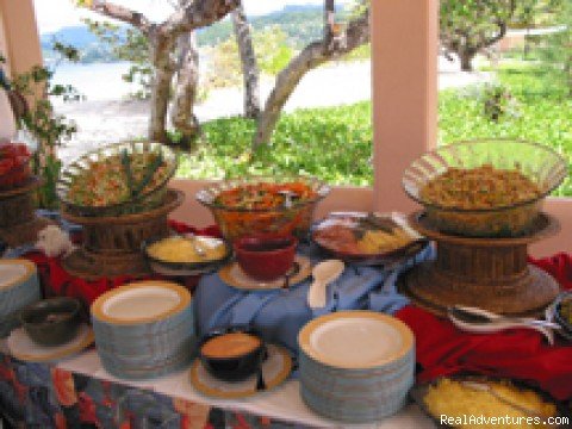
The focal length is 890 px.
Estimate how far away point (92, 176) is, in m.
2.405
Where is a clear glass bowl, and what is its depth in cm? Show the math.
Pixel: (498, 159)
Opposite edges: (408, 193), (565, 176)
Apparent size = sqrt((565 - 408)**2 + (193 - 176)**2) = 158 px
True size ~ 36.7 cm
Depth = focal length * true size / apparent size = 890 * 36.7 / 158 = 206.7 cm
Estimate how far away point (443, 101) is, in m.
2.737
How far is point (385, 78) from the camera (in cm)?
265.6
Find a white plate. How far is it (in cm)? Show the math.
Pixel: (355, 340)
Opposite edges: (298, 340), (412, 340)
Apparent size = 412 - 298 = 114 px
True size ~ 23.9 cm
Depth = focal length * true size / apparent size = 890 * 23.9 / 114 = 186.6 cm
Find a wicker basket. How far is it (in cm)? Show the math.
Pixel: (118, 240)
Opposite edges: (66, 268), (182, 199)
Apparent size = sqrt((182 - 66)**2 + (268 - 199)**2) = 135 px
True size ~ 36.0 cm
Depth = focal length * true size / apparent size = 890 * 36.0 / 135 = 237.3 cm
